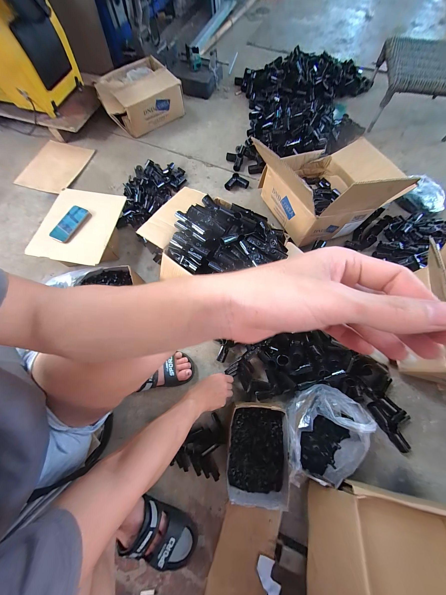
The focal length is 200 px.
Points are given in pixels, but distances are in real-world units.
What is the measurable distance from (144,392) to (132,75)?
4.718 ft

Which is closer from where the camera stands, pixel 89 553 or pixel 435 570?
pixel 89 553

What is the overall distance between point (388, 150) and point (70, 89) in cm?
170.5

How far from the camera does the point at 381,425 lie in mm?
599

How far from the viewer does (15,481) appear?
0.851ft

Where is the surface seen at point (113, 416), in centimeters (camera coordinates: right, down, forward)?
(-32.4, 35.4, 59.1)

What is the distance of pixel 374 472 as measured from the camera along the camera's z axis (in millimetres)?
581

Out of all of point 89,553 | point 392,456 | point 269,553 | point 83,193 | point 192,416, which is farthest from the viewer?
point 83,193

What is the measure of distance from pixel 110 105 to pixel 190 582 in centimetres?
171.6

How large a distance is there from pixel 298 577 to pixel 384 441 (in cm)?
39.9

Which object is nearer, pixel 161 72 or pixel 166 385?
pixel 166 385

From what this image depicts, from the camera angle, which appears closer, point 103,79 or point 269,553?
point 269,553

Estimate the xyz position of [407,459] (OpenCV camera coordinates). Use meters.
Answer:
(0.526, 0.462, 0.569)

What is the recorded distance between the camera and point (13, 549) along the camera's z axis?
174 millimetres

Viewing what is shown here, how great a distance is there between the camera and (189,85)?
1.113 metres

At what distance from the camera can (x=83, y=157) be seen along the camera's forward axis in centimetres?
97.0

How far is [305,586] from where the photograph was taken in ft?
1.470

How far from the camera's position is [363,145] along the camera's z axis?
31.23 inches

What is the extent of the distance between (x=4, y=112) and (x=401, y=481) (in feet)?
7.435

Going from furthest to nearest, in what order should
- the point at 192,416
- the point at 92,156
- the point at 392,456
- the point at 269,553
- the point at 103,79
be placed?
1. the point at 103,79
2. the point at 92,156
3. the point at 392,456
4. the point at 269,553
5. the point at 192,416

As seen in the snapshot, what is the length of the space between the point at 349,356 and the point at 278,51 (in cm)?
207.8

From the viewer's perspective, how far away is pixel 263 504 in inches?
18.32

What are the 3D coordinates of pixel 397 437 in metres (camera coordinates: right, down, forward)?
(0.502, 0.401, 0.573)
